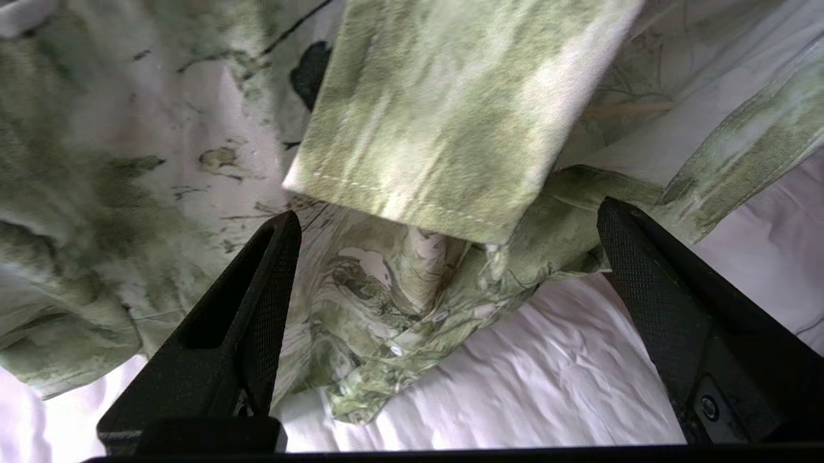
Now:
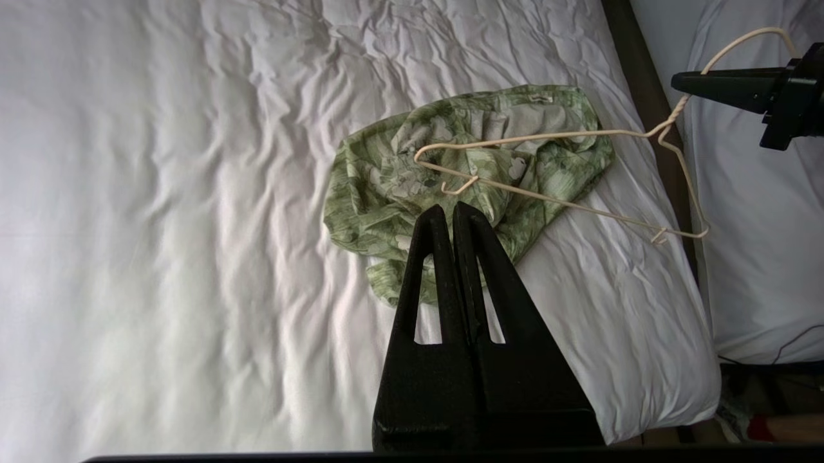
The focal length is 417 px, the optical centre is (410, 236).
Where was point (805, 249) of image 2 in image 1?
[754, 254]
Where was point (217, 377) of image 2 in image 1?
out of view
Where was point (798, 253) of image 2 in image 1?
[749, 259]
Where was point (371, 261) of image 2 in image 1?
out of view
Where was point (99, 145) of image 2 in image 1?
out of view
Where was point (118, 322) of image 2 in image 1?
out of view
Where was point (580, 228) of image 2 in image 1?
[507, 337]
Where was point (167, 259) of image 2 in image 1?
out of view
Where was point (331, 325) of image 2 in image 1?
out of view
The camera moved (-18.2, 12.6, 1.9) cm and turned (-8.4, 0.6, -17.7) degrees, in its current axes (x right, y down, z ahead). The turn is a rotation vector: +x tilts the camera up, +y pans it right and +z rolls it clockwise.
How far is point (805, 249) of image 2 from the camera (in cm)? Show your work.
Same point in image 1: (754, 254)
Lens distortion: small
With the camera's turn undone = (754, 254) rotated by (8.4, -0.6, 17.7) degrees = (730, 295)
Parallax in x = 730 - 805 = -75 px
Pixels from centre = 730 - 410 = 320 px
Depth = (focal length * move right - pixels from centre * move ahead) / parallax = (417 * (-18.2) - 320 * 1.9) / (-75) = (-7589.4 - 608) / (-75) = -8197.4 / (-75) = 109.3 cm
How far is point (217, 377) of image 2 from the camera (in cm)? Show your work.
Same point in image 1: out of view, so can't triangulate
Depth: about 45.9 cm
